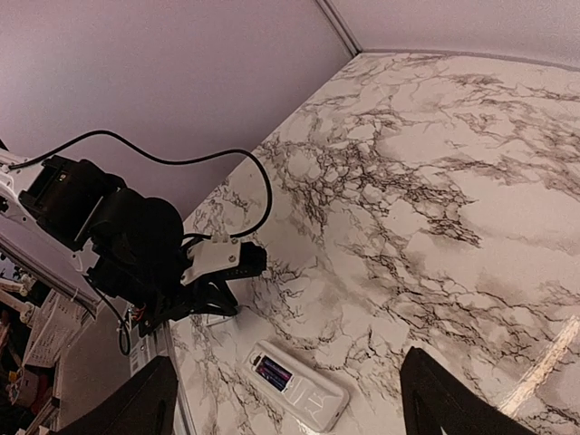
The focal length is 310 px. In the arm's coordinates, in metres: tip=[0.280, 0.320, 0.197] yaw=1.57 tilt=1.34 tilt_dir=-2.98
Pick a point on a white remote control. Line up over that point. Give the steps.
White remote control: at (301, 390)
Spot straight below the gripper: (419, 419)
Error right in the image ~ -0.099 m
Error up in the image ~ 0.048 m
Image right, in the arm's axes = (cos(yaw), sin(yaw)) = (cos(1.57), sin(1.57)) = (0.001, 1.000)
Image up, in the arm's axes = (-sin(yaw), cos(yaw)) = (-1.000, 0.001)
Move = error right * image right + error up * image up = -0.099 * (0.001, 1.000) + 0.048 * (-1.000, 0.001) = (-0.048, -0.099) m
New position = tip + move = (0.280, 0.320) + (-0.048, -0.099) = (0.232, 0.221) m
Length of the move = sqrt((-0.048)**2 + (-0.099)**2) = 0.110 m
Lined up before the move (within 0.02 m)? 0.110 >= 0.02, so no
